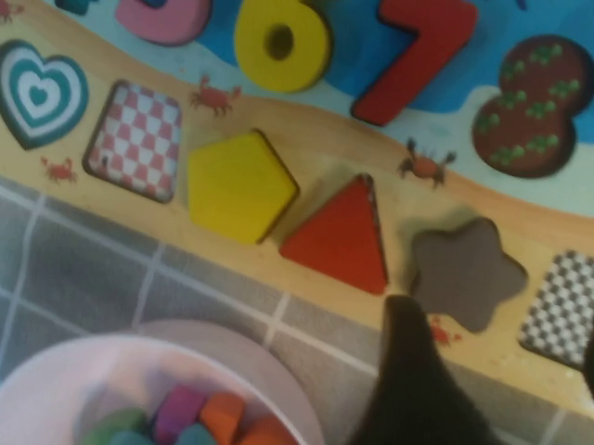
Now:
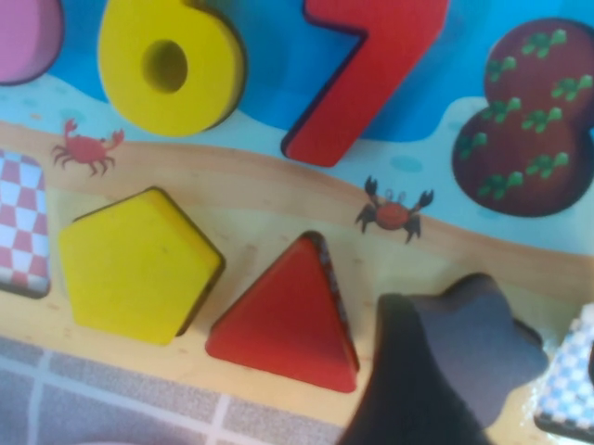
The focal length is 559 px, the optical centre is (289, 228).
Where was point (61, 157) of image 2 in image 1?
[195, 101]
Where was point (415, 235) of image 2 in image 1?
[439, 183]
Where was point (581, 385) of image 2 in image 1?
[558, 318]
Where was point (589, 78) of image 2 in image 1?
[577, 82]
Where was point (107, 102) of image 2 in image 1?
[234, 64]
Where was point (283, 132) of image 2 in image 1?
[353, 98]
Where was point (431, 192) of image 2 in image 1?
[454, 153]
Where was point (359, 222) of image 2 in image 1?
[400, 170]
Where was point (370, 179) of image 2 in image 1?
[411, 139]
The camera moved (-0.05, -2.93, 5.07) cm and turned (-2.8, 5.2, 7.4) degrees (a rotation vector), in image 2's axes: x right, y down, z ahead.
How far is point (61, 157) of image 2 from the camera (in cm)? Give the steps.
In image 1: (195, 101)
Lens distortion: small
With the camera's turn undone = (195, 101) rotated by (2.8, -5.2, -7.4) degrees = (122, 86)
Disparity in y = 86 - 157 = -71 px
Pixels from centre = 86 - 228 = -142 px
Depth = (focal length * move down - pixels from centre * move ahead) / disparity = (559 * (-2.93) - (-142) * 5.07) / (-71) = (-1637.87 - (-719.94)) / (-71) = -917.93 / (-71) = 12.9 cm
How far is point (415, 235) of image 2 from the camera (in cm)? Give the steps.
In image 1: (439, 183)
Lens distortion: small
With the camera's turn undone = (439, 183) rotated by (2.8, -5.2, -7.4) degrees = (378, 141)
Disparity in y = 141 - 235 = -94 px
Pixels from centre = 141 - 228 = -87 px
Depth = (focal length * move down - pixels from centre * move ahead) / disparity = (559 * (-2.93) - (-87) * 5.07) / (-94) = (-1637.87 - (-441.09)) / (-94) = -1196.78 / (-94) = 12.7 cm
